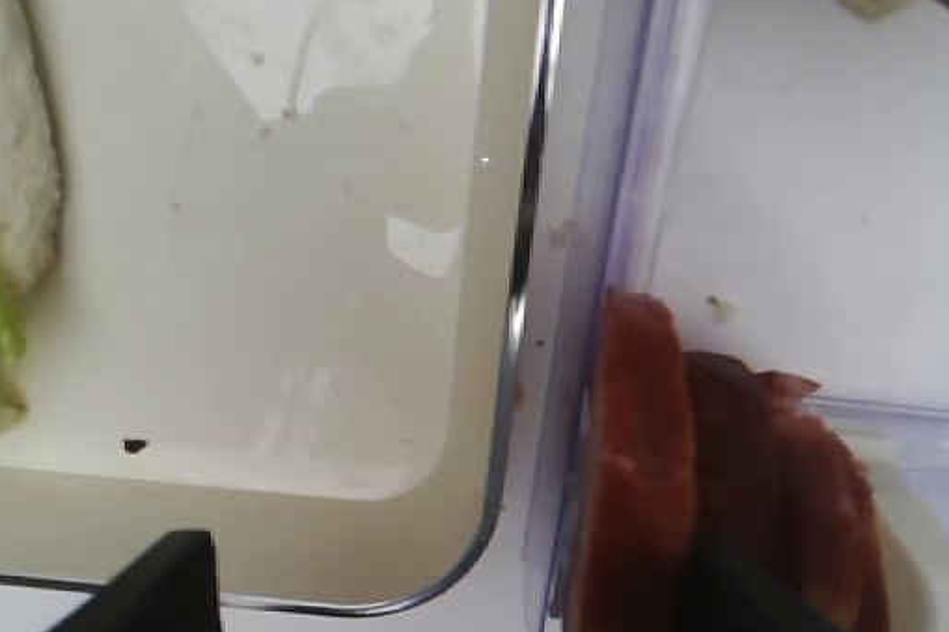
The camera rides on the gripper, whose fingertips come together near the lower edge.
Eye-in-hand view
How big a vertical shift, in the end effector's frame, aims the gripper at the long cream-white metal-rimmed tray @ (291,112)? 5.5 cm up
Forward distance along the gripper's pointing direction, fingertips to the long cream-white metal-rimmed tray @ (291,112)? 6.8 cm
